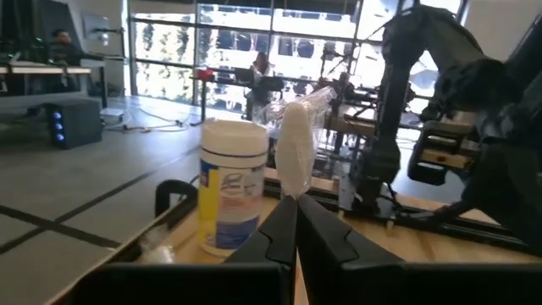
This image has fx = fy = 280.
The range from the camera to the point at x=295, y=171 is 0.1 m.
distance from the point at x=337, y=30 to the point at x=136, y=44 is roughly 3.6 m
The distance between the lens and the point at x=44, y=148 is 3.2 m.
Seen from the camera, the point at x=337, y=30 lies at a depth of 4.1 m.
In camera coordinates, the point at x=519, y=128 has a depth of 0.2 m.
The point at x=136, y=44 is at a depth of 5.0 m.
Going straight from the point at x=44, y=148 to the point at x=121, y=102 covers 2.1 m.
The 3D distance between the point at x=295, y=171 and the point at x=519, y=128 comes to 0.2 m.
